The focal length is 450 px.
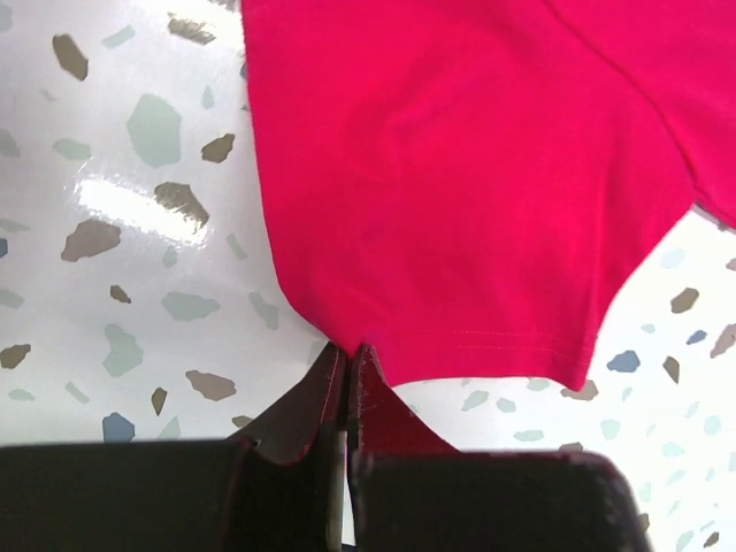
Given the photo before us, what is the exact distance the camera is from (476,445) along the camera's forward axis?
22.1cm

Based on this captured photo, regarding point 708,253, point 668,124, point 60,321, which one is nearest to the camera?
point 60,321

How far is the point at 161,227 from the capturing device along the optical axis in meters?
0.165

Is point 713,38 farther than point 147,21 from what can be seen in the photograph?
Yes

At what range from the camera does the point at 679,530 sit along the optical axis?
26.8 centimetres

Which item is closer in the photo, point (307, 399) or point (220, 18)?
point (307, 399)

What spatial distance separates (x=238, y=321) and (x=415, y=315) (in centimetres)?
7.4

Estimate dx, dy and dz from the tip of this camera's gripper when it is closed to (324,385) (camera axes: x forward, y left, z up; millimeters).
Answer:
(-44, 4, 0)

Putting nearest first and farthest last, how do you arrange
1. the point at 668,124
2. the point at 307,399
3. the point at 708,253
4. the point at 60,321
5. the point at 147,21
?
the point at 307,399
the point at 147,21
the point at 60,321
the point at 668,124
the point at 708,253

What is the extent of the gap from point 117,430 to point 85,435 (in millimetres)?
12

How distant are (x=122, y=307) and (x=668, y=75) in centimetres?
24.0

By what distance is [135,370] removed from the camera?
0.584 feet

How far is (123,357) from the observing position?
0.576 ft

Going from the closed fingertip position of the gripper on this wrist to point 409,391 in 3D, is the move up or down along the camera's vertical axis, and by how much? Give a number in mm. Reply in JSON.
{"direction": "down", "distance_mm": 27}

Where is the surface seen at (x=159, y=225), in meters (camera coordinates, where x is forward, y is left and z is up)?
(0.165, 0.080, 0.020)

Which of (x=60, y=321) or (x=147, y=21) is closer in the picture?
(x=147, y=21)

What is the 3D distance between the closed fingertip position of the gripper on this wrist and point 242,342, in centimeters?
5.8

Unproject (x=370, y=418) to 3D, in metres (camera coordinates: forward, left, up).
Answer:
(0.086, 0.001, -0.026)

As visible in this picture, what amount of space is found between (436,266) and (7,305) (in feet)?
0.535

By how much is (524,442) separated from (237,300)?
158 millimetres

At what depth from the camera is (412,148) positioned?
0.174 m

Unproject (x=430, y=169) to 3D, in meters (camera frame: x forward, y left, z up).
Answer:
(0.177, -0.022, 0.043)

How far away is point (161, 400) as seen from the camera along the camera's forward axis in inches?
7.22

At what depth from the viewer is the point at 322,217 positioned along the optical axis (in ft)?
0.566

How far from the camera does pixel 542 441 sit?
228mm

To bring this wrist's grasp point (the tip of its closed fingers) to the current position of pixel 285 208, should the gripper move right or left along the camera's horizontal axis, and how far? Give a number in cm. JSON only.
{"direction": "left", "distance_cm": 2.6}

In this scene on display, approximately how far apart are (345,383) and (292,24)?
0.406ft
